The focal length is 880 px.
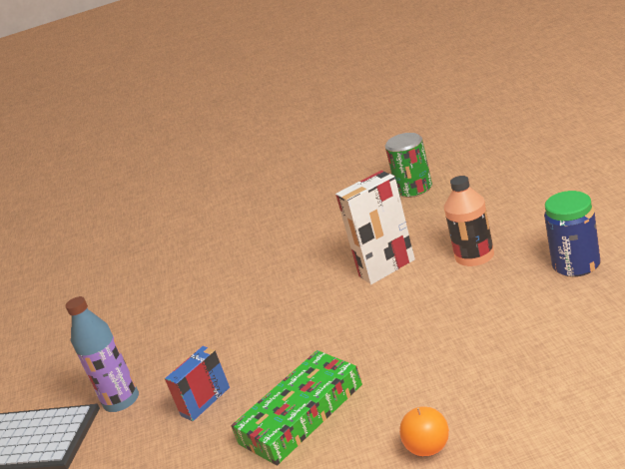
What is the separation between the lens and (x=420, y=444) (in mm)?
1098

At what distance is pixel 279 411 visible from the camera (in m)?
1.22

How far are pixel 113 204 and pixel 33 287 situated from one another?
336 mm

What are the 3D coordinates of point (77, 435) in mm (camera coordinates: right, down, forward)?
(-355, 304, 1332)

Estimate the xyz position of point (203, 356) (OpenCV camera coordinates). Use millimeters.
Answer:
(-163, 183, 1312)

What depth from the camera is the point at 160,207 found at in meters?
1.99

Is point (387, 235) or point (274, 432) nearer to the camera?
point (274, 432)

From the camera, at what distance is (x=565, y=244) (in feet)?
4.38

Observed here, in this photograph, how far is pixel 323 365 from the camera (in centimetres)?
128.1

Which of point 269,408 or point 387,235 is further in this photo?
point 387,235

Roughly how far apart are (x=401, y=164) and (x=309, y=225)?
0.22 m

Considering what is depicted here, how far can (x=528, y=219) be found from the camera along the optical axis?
1.55 m

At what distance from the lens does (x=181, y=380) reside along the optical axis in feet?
4.20

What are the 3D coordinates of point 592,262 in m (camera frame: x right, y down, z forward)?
(0.433, 0.044, 1.352)

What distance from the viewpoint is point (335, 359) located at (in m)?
1.28

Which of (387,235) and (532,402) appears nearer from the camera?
(532,402)

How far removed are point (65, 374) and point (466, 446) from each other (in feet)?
2.40

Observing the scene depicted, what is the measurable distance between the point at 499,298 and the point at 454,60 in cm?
109.1

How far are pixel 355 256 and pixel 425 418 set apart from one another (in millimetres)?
444

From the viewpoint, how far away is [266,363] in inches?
54.54

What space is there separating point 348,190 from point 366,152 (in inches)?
20.75
